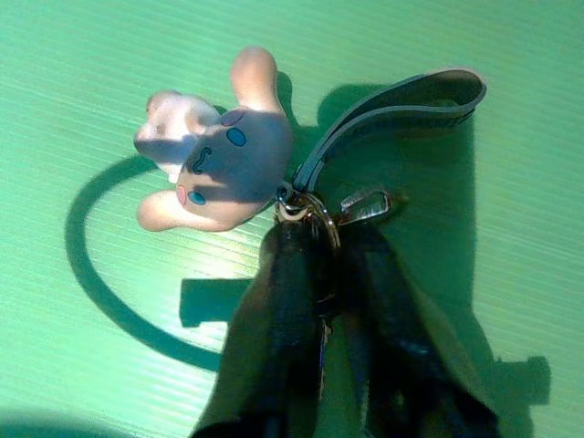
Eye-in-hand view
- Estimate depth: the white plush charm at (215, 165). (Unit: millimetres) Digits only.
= 95
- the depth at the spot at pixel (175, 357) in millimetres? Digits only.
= 99
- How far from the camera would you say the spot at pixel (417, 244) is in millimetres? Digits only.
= 99
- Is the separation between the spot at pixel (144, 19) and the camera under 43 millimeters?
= No.
